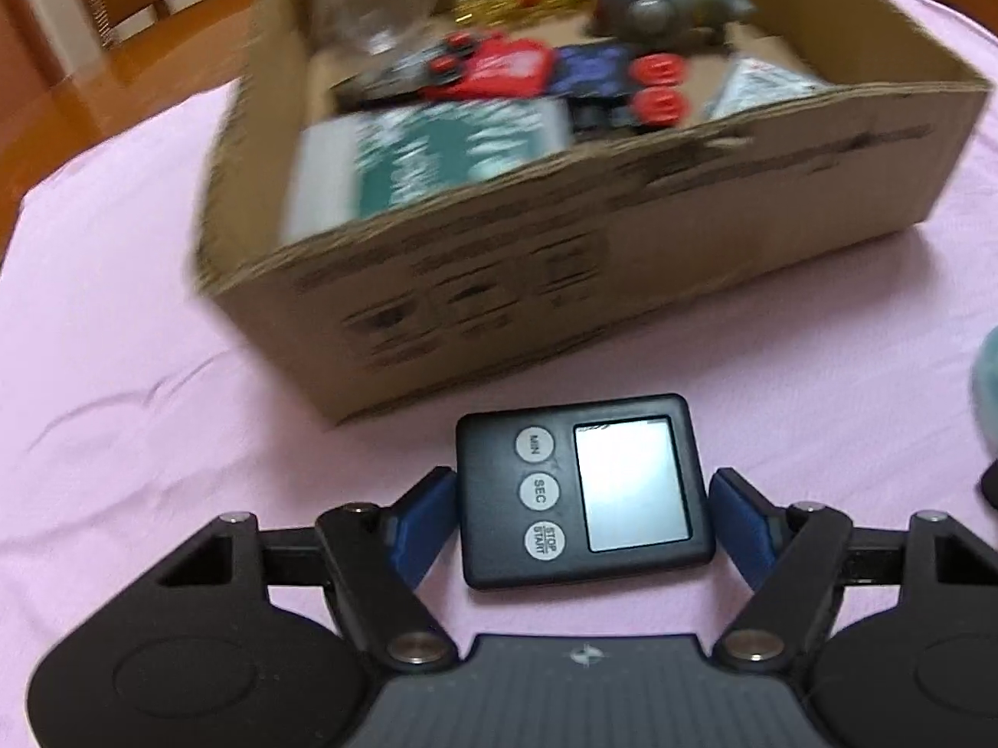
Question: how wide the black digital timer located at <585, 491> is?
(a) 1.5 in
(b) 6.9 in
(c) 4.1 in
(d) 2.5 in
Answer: d

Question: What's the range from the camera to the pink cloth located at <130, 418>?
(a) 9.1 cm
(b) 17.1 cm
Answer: b

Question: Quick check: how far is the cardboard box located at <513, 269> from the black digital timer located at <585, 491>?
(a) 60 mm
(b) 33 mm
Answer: a

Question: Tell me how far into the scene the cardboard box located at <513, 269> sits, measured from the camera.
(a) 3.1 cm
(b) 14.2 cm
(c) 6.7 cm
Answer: b

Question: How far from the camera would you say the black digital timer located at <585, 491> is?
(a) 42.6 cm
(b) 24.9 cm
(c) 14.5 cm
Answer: c

